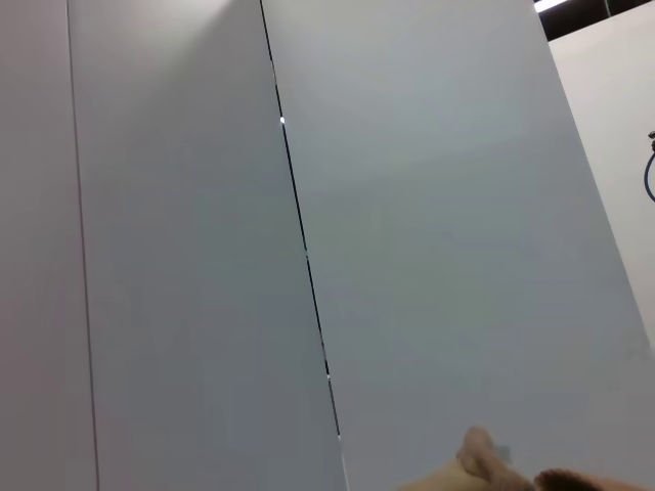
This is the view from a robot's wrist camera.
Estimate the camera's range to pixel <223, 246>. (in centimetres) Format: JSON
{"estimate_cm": 77.7}
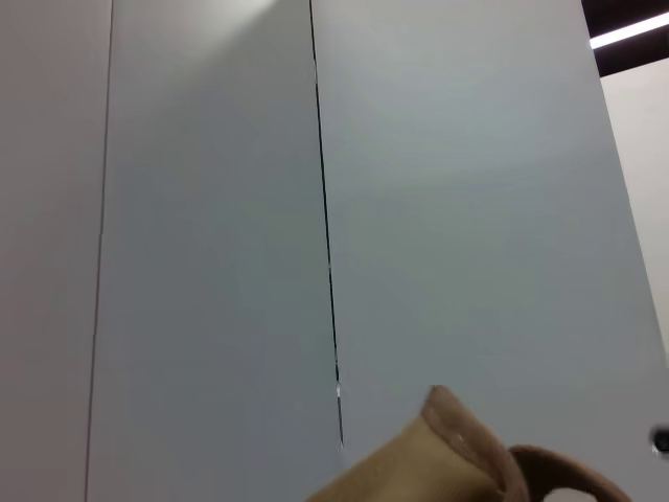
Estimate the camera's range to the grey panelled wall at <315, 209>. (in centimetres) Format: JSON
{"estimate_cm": 96.3}
